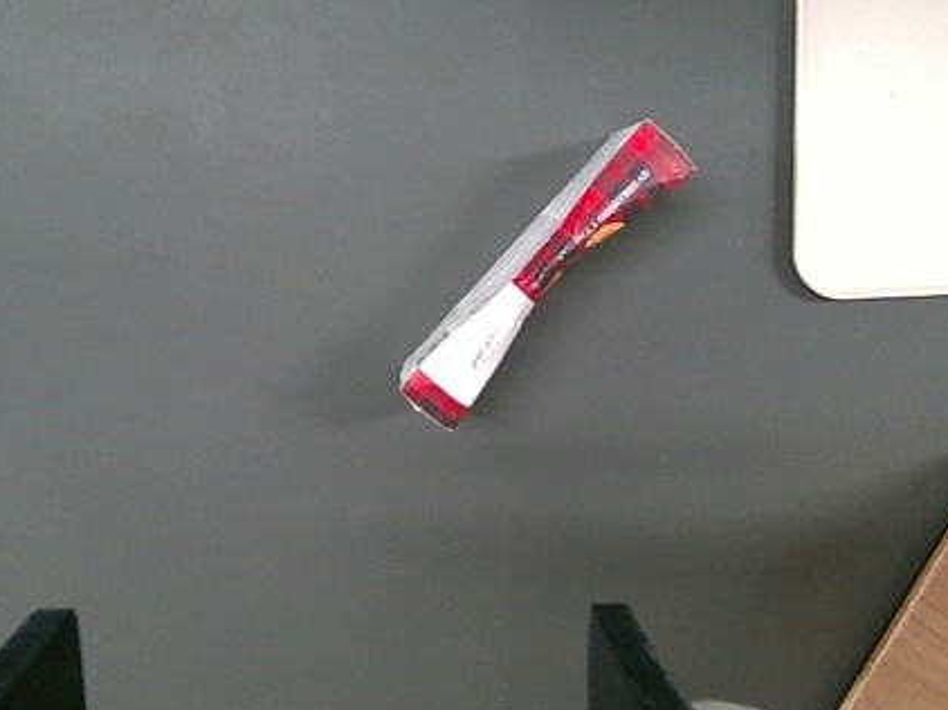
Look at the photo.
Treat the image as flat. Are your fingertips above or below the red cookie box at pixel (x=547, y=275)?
below
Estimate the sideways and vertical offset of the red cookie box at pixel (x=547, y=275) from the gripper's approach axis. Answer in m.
right by 0.101, up by 0.031
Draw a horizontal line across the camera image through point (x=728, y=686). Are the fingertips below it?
no
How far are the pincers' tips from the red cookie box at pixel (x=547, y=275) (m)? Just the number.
0.355
